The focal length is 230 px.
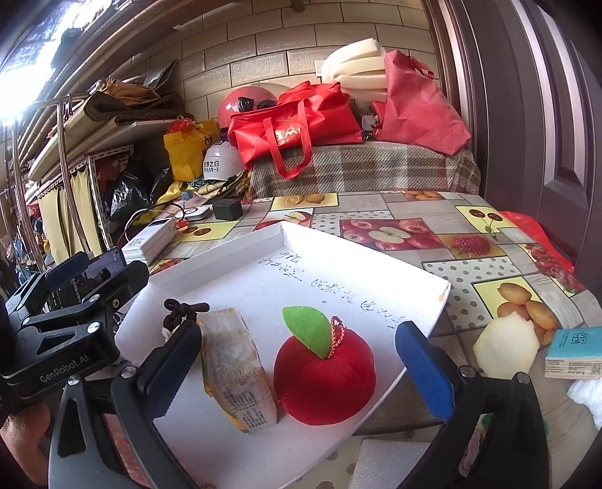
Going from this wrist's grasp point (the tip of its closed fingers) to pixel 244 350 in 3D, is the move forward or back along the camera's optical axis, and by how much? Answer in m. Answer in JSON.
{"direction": "back", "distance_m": 0.018}

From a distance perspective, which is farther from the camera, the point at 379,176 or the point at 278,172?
the point at 278,172

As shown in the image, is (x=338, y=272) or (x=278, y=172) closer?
(x=338, y=272)

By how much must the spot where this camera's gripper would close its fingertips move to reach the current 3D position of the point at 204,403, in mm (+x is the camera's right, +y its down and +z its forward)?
(-73, 77, 11)

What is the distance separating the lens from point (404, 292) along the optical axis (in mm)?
211

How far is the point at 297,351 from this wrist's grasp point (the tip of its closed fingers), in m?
0.021

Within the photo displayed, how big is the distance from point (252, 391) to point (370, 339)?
0.121m

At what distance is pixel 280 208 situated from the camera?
0.528 meters

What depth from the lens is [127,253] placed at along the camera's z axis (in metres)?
0.342

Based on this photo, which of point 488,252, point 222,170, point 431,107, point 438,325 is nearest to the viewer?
point 438,325

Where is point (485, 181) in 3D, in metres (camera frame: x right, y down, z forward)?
(0.594, -0.235, 0.530)

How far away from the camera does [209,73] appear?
31.78 inches

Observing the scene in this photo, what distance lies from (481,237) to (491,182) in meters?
0.417

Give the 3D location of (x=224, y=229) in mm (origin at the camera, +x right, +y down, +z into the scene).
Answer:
(-153, -54, 462)

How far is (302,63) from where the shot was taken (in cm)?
75.0

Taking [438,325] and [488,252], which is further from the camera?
[488,252]

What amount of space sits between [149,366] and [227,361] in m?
0.044

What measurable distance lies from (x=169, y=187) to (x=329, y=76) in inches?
30.12

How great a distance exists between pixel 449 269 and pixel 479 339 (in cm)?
13.3

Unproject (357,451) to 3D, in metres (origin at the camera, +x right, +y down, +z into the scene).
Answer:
(0.037, 0.125, 0.105)

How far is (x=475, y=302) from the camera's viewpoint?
20.0cm

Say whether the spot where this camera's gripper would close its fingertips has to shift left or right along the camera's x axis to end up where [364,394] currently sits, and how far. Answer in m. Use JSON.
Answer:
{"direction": "right", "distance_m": 0.037}

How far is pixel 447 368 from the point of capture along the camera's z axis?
66 mm

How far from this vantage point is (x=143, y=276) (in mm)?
125

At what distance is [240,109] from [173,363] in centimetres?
83.6

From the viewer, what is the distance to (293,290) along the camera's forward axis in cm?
25.8

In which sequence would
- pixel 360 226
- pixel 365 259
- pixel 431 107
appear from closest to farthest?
pixel 365 259
pixel 360 226
pixel 431 107
